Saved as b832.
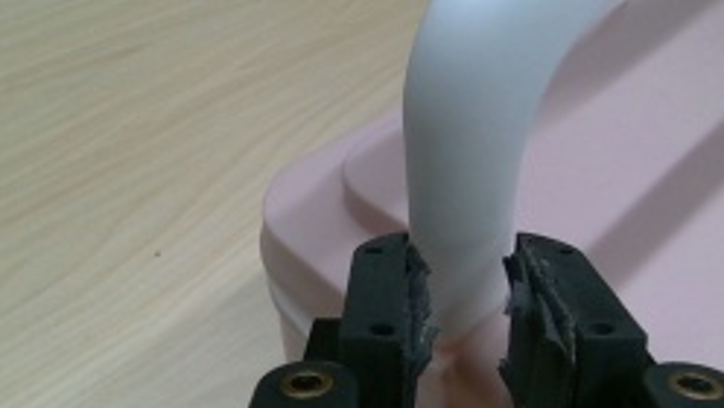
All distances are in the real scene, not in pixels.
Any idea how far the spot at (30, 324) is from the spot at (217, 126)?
approximately 15.3 centimeters
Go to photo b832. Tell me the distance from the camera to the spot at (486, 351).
approximately 11.0 centimeters
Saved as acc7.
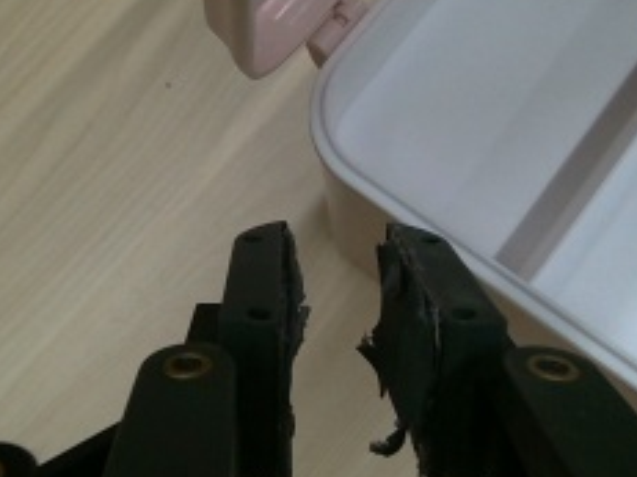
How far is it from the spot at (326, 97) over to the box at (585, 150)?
approximately 8.1 centimeters
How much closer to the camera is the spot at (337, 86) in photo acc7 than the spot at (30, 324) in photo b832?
13.4 centimeters
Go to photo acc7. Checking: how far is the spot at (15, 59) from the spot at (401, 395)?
approximately 31.9 centimeters
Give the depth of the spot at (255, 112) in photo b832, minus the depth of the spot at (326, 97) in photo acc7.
23.8 centimeters
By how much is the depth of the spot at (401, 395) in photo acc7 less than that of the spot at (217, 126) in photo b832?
30.4 centimeters
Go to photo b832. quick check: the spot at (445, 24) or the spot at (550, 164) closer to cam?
the spot at (445, 24)
